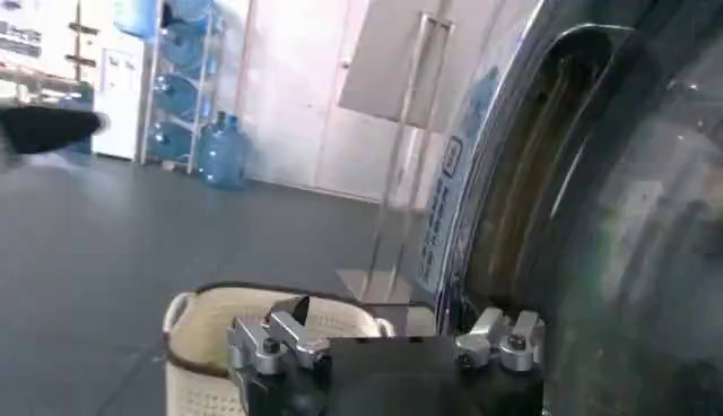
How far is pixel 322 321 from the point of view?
828 millimetres

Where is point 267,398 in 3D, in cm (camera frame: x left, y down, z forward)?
(3.4, 6.3, 12.8)

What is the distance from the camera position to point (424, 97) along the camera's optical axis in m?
1.369

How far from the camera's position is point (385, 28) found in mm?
1235

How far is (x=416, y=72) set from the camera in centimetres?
131.1

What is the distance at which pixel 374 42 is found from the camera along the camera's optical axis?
4.081 feet

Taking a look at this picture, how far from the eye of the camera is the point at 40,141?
17.4cm

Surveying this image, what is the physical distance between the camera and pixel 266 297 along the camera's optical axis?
0.812 meters

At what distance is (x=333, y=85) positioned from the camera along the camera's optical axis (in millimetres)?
3027

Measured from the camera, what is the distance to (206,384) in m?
0.510

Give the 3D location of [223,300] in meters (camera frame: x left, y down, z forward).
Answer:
(0.303, 0.179, 0.790)

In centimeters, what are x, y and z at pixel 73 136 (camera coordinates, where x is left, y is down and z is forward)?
(13.7, -3.7, 17.4)
